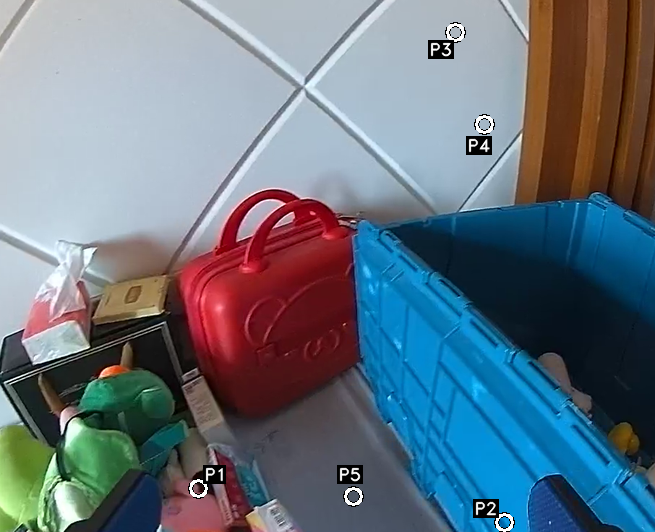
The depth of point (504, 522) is 0.28m.
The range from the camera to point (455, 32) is 0.72m.
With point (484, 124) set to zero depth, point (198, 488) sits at -0.36m.
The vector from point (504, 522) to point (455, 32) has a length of 0.78m.
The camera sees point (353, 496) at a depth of 0.50m.
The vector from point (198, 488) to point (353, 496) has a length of 0.20m.
